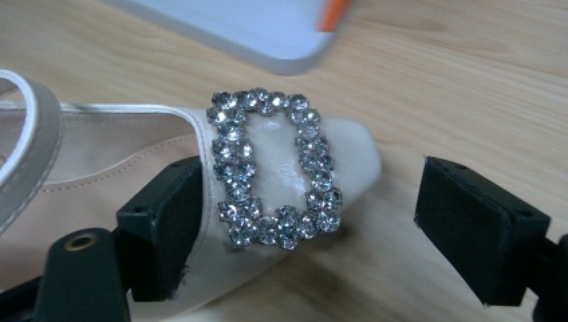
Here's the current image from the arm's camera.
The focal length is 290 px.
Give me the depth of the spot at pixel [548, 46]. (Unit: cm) 17.4 centimeters
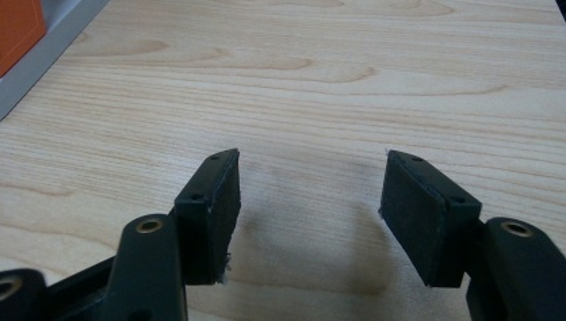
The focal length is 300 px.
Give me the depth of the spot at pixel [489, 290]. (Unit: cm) 6.1 centimeters
